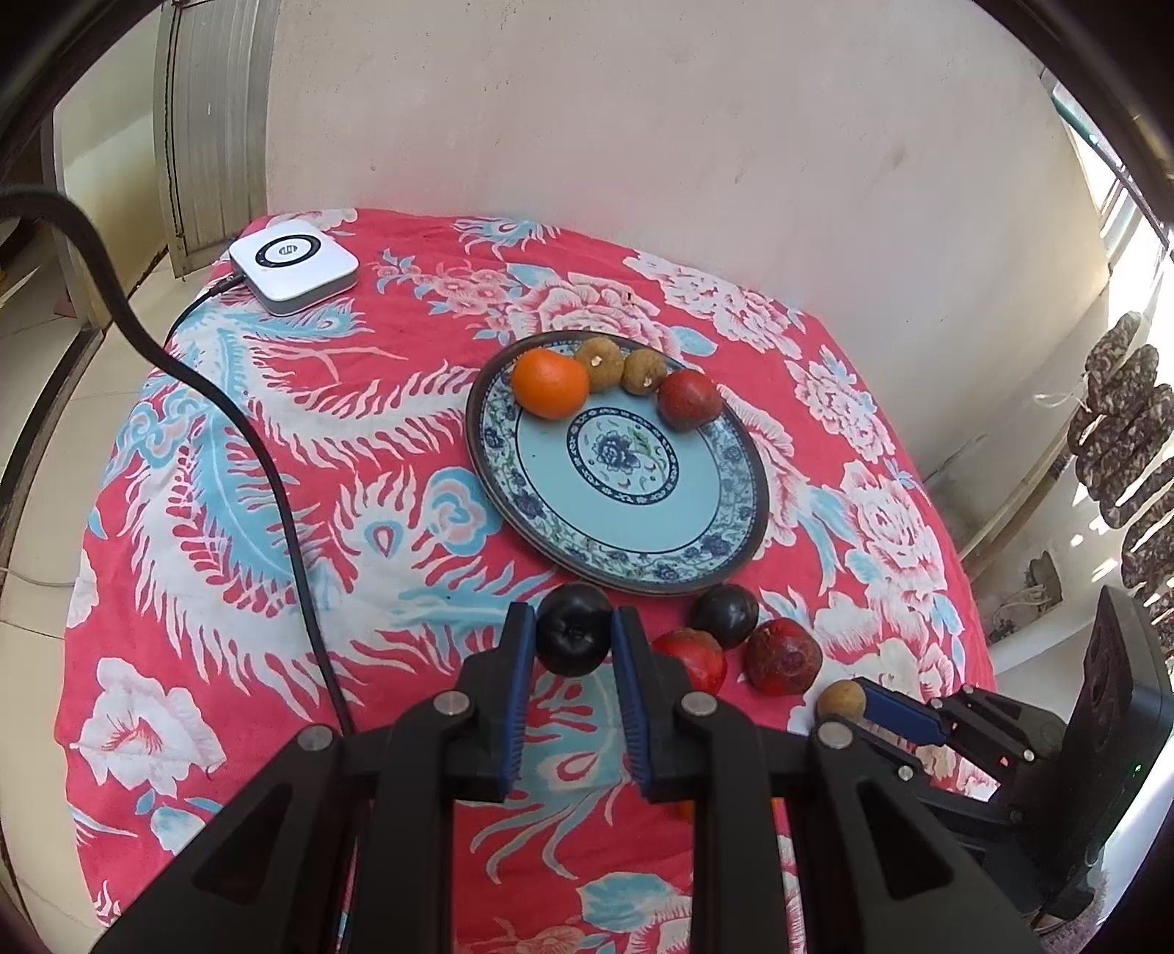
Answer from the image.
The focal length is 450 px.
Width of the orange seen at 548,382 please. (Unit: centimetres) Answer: 3.4 cm
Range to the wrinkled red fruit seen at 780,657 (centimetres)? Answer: 15.1 cm
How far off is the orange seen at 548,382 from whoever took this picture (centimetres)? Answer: 18.5 cm
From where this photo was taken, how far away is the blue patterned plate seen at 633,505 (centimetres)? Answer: 19.5 cm
